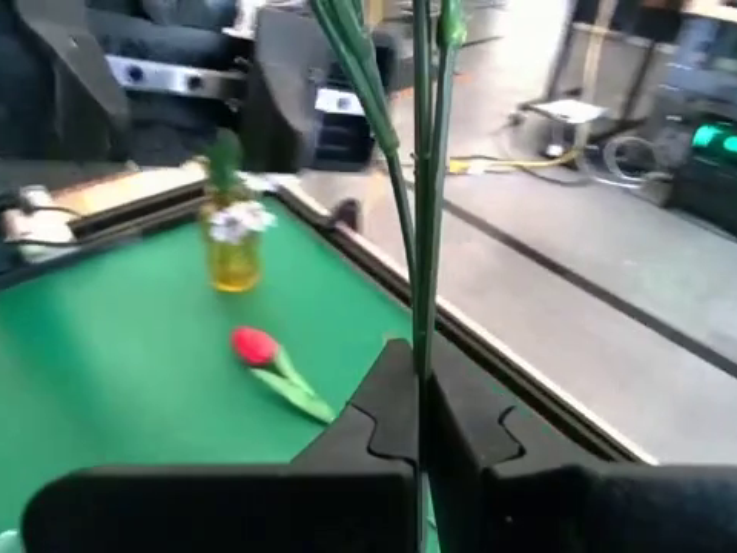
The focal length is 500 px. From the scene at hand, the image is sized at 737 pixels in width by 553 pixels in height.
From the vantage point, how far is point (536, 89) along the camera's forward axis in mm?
3535

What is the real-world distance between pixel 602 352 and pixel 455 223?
34.10 inches

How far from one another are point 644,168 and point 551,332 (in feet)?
4.724

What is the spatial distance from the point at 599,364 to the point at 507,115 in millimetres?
2075

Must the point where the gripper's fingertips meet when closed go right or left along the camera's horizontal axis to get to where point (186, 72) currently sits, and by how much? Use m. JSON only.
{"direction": "left", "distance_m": 0.079}

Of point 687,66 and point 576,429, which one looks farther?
point 687,66

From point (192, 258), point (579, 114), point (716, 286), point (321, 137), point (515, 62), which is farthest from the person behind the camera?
point (515, 62)

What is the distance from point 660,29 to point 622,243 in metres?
1.270

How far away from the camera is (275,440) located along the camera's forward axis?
46.6cm

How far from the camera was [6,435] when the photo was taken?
0.455 m

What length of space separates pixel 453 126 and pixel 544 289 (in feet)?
5.018

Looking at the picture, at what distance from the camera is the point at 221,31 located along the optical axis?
0.195 m

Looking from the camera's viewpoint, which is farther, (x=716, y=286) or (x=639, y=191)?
(x=639, y=191)

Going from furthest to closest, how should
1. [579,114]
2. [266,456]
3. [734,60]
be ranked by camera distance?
[579,114] → [734,60] → [266,456]

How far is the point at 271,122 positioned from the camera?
0.157 meters

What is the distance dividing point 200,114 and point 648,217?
2575 millimetres

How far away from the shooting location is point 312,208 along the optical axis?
2.418ft

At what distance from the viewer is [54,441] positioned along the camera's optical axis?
45.4 centimetres

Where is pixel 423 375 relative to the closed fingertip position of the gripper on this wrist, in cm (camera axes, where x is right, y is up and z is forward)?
(-0.2, 0.2, -2.2)

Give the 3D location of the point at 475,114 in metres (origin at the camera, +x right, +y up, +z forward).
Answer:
(0.696, 1.053, 3.237)

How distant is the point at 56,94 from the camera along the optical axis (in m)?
0.145

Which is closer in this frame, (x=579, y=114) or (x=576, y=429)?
(x=576, y=429)

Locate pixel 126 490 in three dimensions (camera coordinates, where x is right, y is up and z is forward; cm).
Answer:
(-1.7, -1.5, 3.5)

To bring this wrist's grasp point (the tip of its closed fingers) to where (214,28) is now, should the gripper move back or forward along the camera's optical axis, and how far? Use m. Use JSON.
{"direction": "forward", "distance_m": 0.084}

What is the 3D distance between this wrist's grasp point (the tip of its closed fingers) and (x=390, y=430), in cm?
4.3

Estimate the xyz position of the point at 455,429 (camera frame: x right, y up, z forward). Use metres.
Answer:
(0.012, -0.022, 0.071)

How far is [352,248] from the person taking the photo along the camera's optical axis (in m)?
0.681
